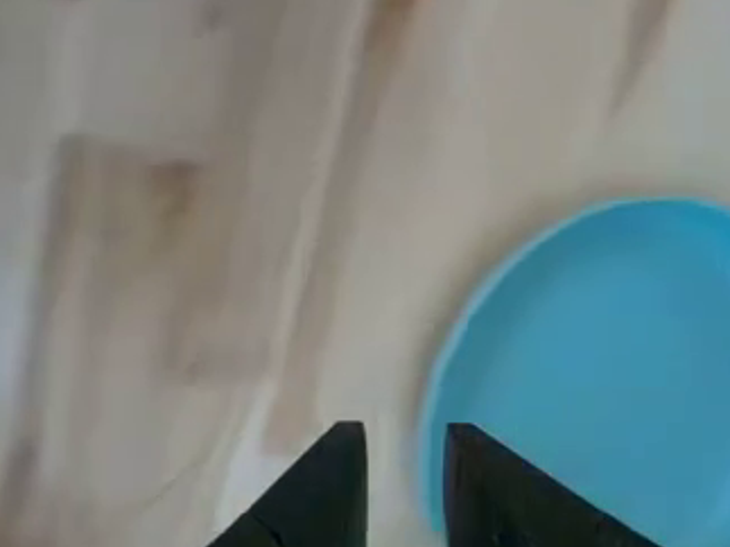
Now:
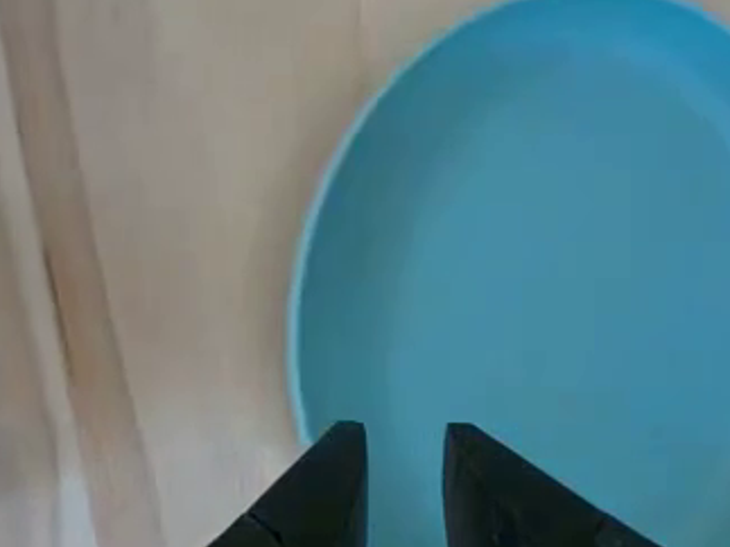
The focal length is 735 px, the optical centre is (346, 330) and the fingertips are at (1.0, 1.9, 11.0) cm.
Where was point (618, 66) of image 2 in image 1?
[702, 259]
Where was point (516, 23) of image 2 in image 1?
[650, 212]
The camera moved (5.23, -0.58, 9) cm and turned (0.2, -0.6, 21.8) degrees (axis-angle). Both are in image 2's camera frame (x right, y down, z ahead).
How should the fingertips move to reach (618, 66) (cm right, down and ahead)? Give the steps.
Match in image 1: (702, 259)
Lens distortion: small
Corrected for the turn = (702, 259) rotated by (-0.2, 0.6, -21.8) degrees = (659, 132)
Disparity in y = 132 − 66 = 66 px
Pixels from centre = 132 − 330 = -198 px
Depth = (focal length × move down − pixels from centre × move ahead) ÷ disparity = (735 × (-0.58) − (-198) × 9) ÷ 66 = (-426.3 − (-1782)) ÷ 66 = 1355.7 ÷ 66 = 20.5 cm
Right of the camera = (x − centre x) × depth ÷ focal length = (618 − 346) × 20.5 ÷ 735 = 7.6 cm
Down from the camera = (y − centre y) × depth ÷ focal length = (66 − 330) × 20.5 ÷ 735 = -7.4 cm
From the fingertips = (right, down, depth) − fingertips = (7.6, -7.4, 20.5) − (1.0, 1.9, 11.0) = (6.6, -9.3, 9.5) cm
Between the fingers? no
